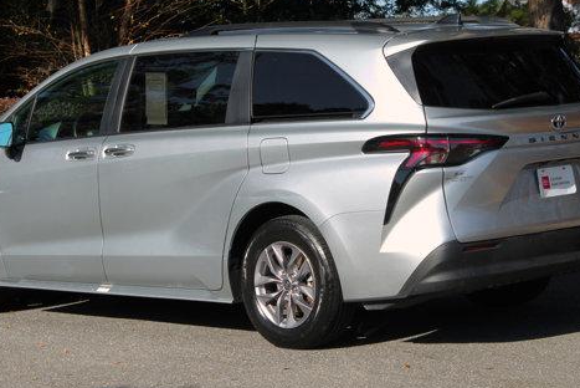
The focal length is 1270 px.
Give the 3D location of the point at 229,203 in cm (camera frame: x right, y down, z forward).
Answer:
(-35, 5, 733)

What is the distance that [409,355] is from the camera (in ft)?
23.1

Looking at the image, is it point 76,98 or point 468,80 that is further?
point 76,98

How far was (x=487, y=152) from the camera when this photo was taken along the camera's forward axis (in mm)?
6705

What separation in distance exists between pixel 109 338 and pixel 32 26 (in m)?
10.1

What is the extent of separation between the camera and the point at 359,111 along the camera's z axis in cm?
688

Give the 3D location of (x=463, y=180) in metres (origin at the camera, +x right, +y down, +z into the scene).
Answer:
(0.90, -0.07, 6.63)

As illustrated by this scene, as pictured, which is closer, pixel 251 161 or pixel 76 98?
pixel 251 161

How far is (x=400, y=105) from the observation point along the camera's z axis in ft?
22.1

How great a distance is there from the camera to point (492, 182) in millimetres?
6705

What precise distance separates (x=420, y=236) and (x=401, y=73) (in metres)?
0.90

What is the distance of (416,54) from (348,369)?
1.74m

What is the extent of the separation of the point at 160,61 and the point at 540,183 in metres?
2.55

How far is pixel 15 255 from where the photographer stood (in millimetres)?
8518

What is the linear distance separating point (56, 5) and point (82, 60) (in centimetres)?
882

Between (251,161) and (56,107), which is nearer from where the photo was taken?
(251,161)

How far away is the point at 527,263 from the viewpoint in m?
6.90

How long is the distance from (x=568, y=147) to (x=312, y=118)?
142 centimetres

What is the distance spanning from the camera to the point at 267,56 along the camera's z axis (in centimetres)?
744

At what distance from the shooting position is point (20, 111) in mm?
8733

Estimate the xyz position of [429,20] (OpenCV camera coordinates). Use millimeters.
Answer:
(827, -1031, 7586)
